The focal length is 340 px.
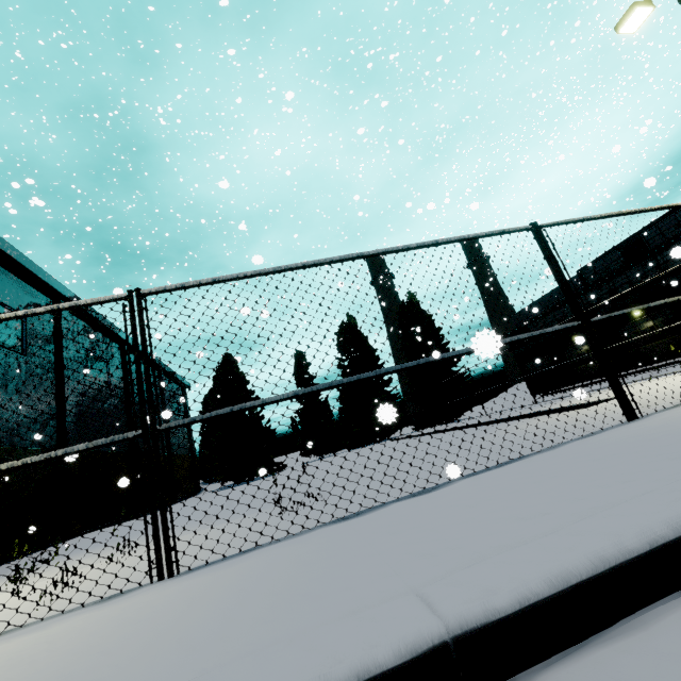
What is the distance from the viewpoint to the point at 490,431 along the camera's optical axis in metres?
10.5

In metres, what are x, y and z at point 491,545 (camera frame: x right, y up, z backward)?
(0.81, -1.10, -1.82)

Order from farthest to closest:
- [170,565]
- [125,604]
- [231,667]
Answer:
1. [170,565]
2. [125,604]
3. [231,667]

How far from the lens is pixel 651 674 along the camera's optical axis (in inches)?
41.1

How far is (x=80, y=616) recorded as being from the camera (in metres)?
2.70

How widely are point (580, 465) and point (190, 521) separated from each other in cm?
978

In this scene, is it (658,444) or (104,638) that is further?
(658,444)

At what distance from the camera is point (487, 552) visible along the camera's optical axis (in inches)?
69.1

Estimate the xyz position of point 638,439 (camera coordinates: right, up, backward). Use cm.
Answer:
(282, -94, -321)

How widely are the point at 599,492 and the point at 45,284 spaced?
28346mm

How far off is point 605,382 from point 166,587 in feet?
92.3

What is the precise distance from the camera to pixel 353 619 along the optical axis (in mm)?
1419

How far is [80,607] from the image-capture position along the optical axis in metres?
2.98

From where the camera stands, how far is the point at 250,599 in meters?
2.05

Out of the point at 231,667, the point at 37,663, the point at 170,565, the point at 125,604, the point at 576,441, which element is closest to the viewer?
the point at 231,667

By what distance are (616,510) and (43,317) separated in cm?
2876

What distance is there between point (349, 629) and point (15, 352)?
25.0m

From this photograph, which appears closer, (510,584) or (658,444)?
(510,584)

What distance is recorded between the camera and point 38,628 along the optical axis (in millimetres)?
2734

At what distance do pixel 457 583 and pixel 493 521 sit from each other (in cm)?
87

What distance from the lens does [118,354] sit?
3191 cm

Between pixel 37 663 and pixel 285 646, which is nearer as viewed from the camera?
pixel 285 646

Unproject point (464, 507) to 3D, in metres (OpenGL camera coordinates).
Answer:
(0.98, -1.32, -2.70)
